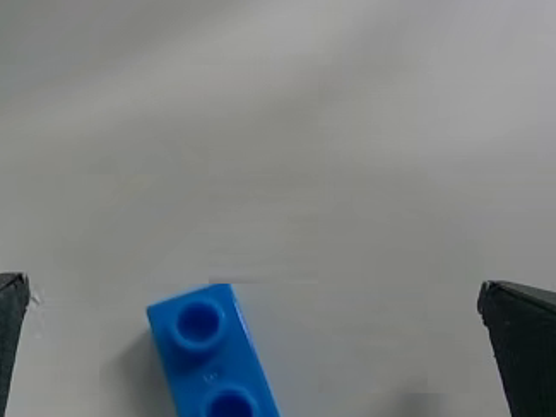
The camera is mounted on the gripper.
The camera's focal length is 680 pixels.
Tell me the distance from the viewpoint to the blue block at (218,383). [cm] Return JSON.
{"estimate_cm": 12}
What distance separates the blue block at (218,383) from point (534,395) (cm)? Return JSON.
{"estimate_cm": 5}
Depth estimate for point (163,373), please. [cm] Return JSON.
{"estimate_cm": 13}
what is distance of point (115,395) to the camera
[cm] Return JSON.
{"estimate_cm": 13}
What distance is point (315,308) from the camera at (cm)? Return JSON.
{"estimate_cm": 13}
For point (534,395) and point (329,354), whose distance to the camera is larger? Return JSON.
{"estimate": "point (329,354)"}
